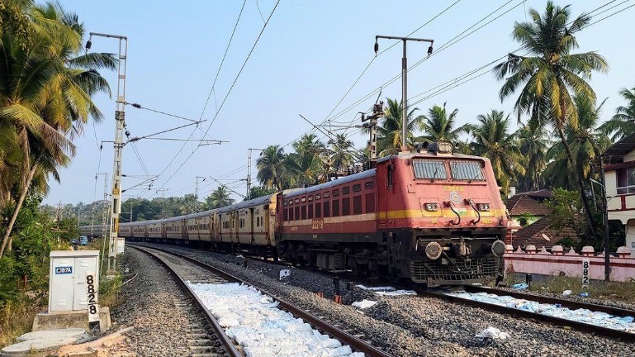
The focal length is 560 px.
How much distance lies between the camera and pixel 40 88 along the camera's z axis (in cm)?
1930

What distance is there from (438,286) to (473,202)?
2470 millimetres

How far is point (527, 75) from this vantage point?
2923 centimetres

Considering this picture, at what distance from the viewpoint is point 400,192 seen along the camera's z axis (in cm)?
1333

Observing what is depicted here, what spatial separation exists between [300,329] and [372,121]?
17.7 metres

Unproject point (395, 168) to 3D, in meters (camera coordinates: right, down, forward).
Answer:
(1.88, -0.23, 13.55)

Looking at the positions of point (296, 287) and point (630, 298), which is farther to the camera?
point (296, 287)

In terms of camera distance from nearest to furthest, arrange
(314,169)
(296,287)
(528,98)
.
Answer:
1. (296,287)
2. (528,98)
3. (314,169)

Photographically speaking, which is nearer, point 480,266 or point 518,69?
point 480,266

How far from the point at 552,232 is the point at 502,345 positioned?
28.4 metres

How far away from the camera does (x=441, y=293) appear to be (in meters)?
12.9

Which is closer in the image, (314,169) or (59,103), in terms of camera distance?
(59,103)

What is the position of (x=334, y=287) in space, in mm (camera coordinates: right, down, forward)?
(430, 2710, 13876)

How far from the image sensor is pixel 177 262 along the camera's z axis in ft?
92.3

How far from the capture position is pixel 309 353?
24.3 ft

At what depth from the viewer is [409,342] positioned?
7828 mm

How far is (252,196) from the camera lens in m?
79.8

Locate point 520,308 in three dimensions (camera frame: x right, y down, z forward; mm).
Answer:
(3951, 2530, 10901)

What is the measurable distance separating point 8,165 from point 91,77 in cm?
887

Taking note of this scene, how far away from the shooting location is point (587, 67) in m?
27.6

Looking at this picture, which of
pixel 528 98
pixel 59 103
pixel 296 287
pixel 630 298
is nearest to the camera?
pixel 630 298

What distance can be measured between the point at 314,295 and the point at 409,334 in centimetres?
511

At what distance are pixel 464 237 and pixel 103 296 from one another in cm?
888
